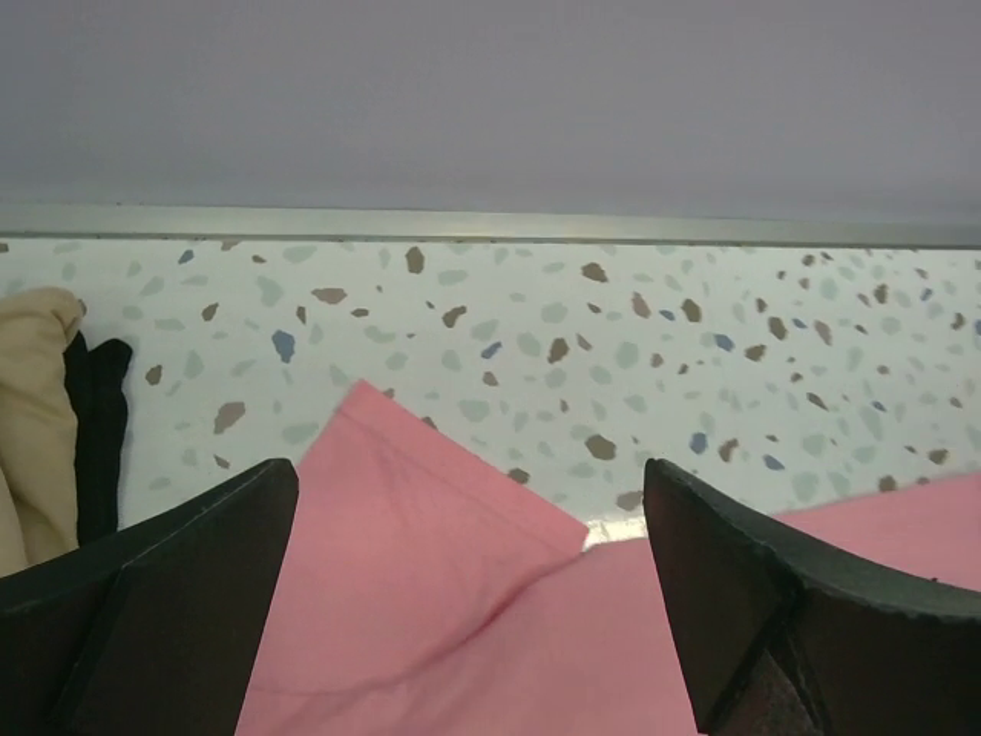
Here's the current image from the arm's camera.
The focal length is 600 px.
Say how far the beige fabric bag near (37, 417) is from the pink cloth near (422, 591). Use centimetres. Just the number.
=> 21.5
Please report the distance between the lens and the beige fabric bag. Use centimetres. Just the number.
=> 29.0
